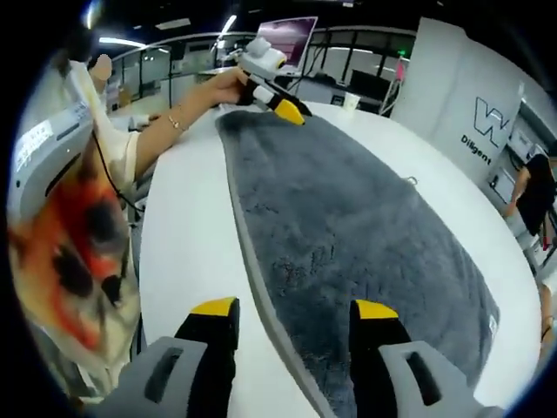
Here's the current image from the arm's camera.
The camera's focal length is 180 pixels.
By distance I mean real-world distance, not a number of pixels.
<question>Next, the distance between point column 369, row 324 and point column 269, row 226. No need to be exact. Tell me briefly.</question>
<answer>Best guess: 14 cm.</answer>
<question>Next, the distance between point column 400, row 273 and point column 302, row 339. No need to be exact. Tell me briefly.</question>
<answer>Best guess: 13 cm.</answer>
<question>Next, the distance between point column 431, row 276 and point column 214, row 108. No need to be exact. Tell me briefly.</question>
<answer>Best guess: 68 cm.</answer>
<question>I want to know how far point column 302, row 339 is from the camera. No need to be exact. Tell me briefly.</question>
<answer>Depth: 12 cm.</answer>
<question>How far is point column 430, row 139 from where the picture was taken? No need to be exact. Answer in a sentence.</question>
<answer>It's 175 cm away.</answer>
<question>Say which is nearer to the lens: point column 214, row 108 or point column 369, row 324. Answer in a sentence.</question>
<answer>Point column 369, row 324 is closer to the camera.</answer>
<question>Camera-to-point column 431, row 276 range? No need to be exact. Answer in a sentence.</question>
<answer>Point column 431, row 276 sits about 17 cm away.</answer>
